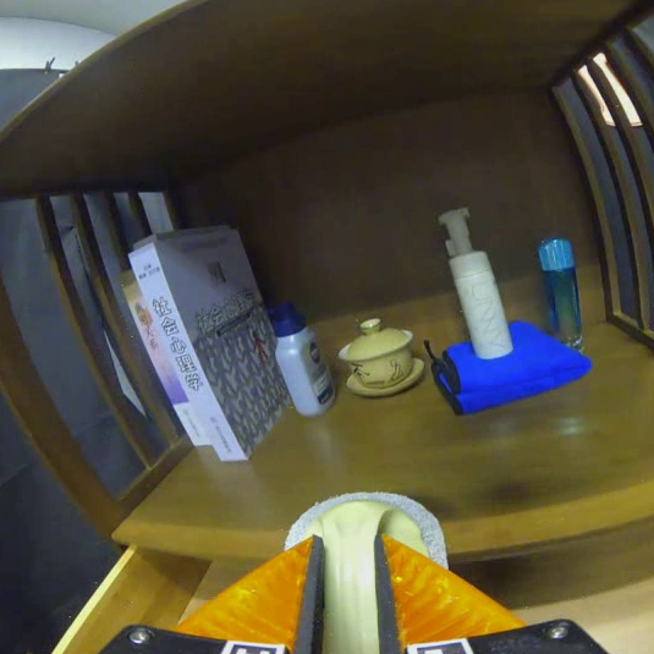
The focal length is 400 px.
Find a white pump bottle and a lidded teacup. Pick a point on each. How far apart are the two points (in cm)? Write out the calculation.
White pump bottle: at (478, 287), depth ≈ 39.1 cm
Lidded teacup: at (382, 357), depth ≈ 39.7 cm
Offset across the image ≈ 13.1 cm
Depth offset = 39.7 − 39.1 = 0.6 cm
Straight-line distance = √(offset across the image² + depth offset²) = √(13.1² + 0.6²) = 13.1 cm
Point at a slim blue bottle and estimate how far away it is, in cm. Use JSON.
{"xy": [562, 287], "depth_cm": 35.8}
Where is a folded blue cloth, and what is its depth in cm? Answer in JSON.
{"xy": [512, 371], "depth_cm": 35.3}
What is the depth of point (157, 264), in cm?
30.8
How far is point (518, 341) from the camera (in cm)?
41.8
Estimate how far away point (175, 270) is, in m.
0.33
